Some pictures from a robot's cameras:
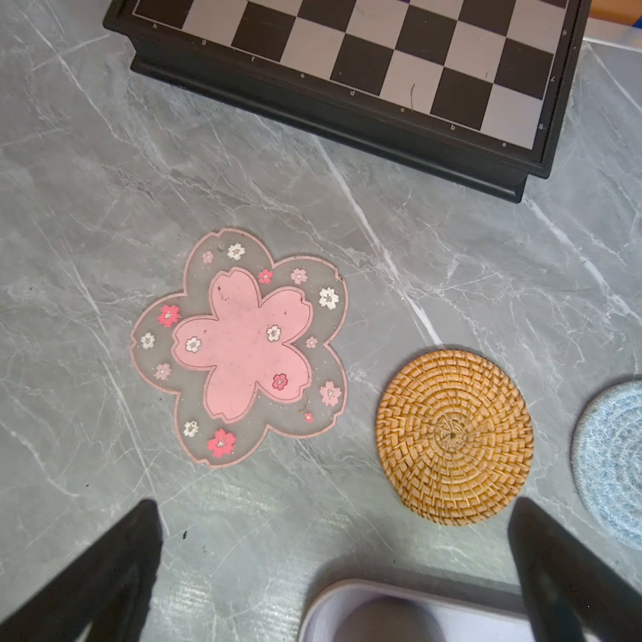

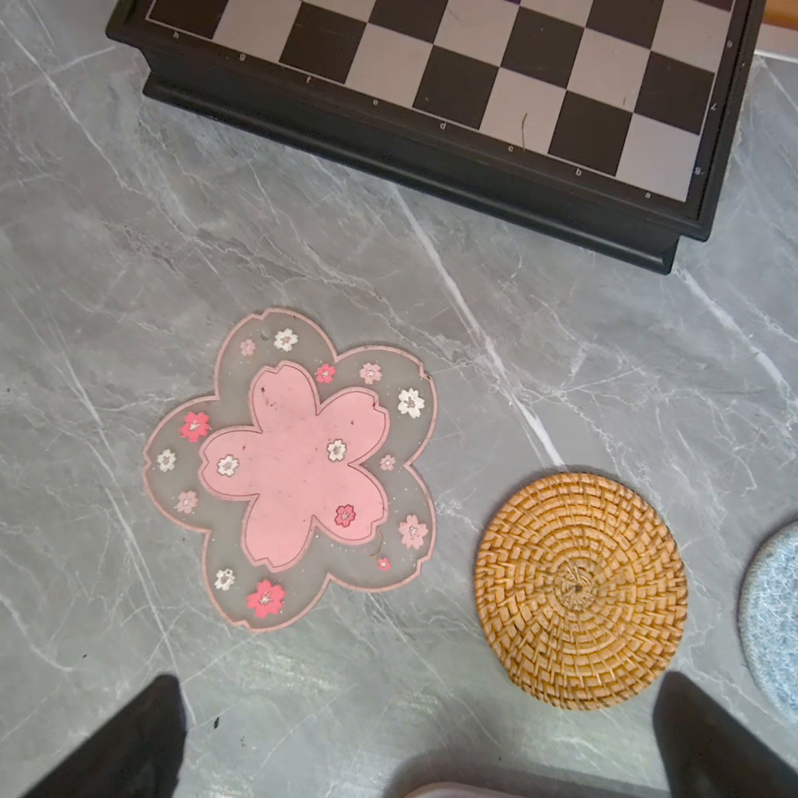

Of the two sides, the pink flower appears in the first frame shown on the left.
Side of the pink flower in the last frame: left.
